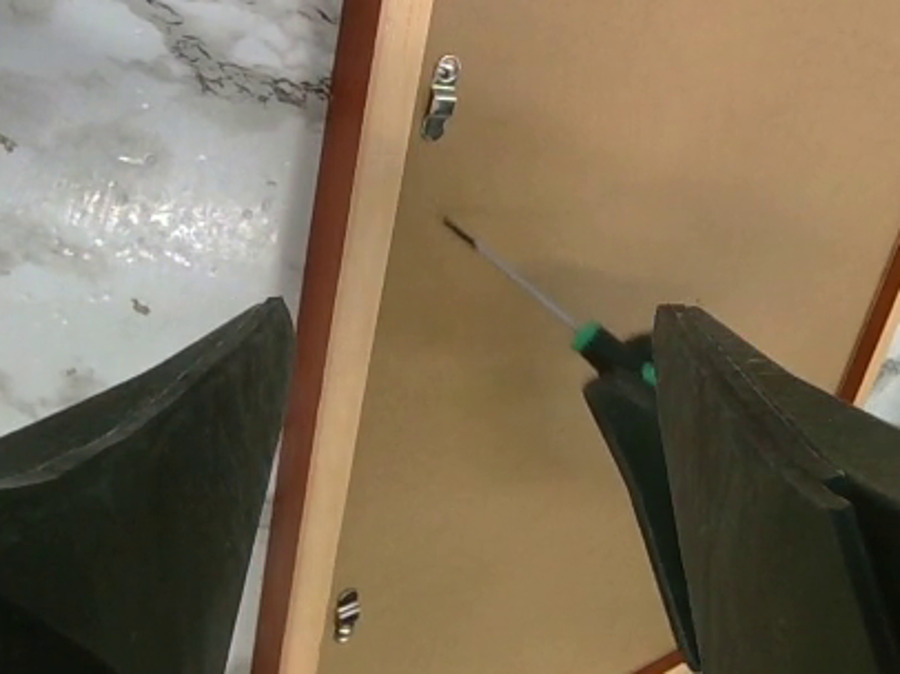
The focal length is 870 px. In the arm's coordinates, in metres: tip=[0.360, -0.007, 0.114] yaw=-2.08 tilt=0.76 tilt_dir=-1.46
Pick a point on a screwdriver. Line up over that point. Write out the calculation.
Screwdriver: pixel (595, 342)
Spot straight below the gripper: (254, 156)
Gap right in the picture: about 0.063 m
Gap up in the picture: about -0.049 m
Picture right, in the arm's axes = (cos(yaw), sin(yaw)) = (cos(-2.08), sin(-2.08)) = (-0.487, -0.873)
Picture up, in the arm's axes = (-sin(yaw), cos(yaw)) = (0.873, -0.487)
Move = gap right * picture right + gap up * picture up = 0.063 * (-0.487, -0.873) + (-0.049) * (0.873, -0.487) = (-0.073, -0.031) m
New position = tip + move = (0.360, -0.007) + (-0.073, -0.031) = (0.287, -0.038) m
Distance to move = sqrt((-0.073)^2 + (-0.031)^2) = 0.079 m
Already lined up (within 0.02 m)? 0.079 >= 0.02, so no
